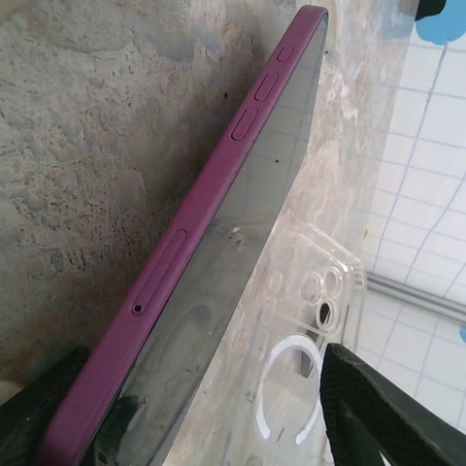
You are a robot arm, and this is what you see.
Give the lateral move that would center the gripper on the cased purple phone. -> left: 0.017 m
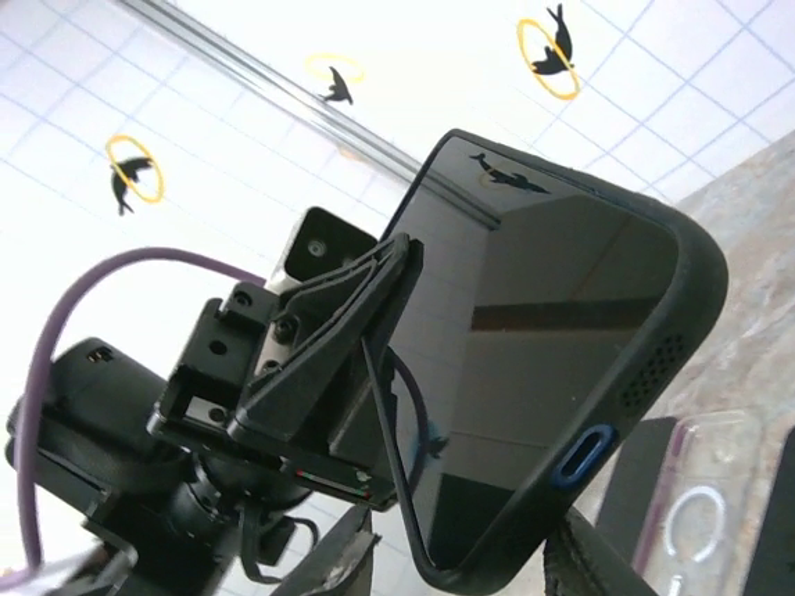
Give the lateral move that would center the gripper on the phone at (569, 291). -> right: 0.018 m
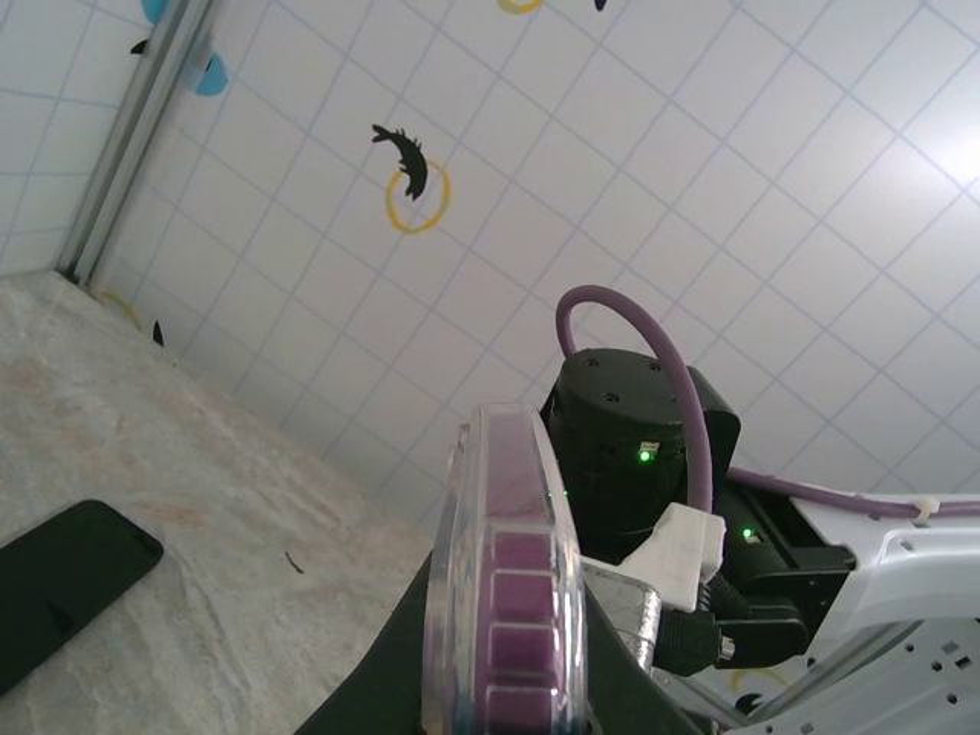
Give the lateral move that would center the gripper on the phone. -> left: 0.286 m
